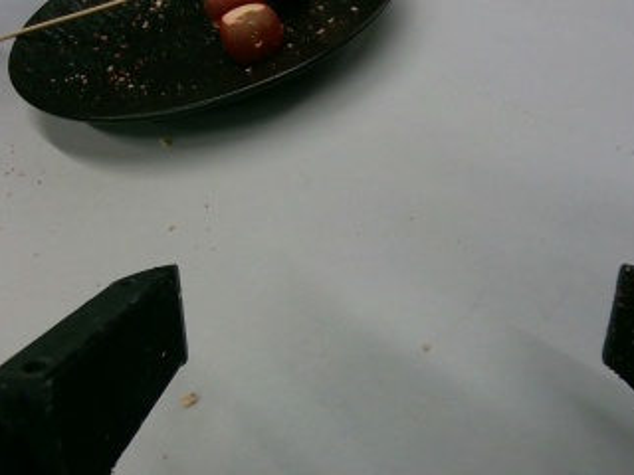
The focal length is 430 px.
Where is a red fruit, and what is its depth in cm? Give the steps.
Location: (250, 26)
Edges: (222, 42), (281, 23)
Size in the image = √((281 − 222)² + (42 − 23)²) = 62 px
Actual size ≈ 2.8 cm
Distance = focal length × actual size / size in the image = 430 × 2.8 / 62 = 19.4 cm
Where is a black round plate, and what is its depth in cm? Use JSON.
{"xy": [131, 64], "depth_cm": 22.0}
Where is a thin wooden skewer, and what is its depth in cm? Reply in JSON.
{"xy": [26, 30], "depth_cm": 23.2}
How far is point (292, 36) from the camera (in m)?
0.21
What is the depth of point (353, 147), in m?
0.17
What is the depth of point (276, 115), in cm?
19.4
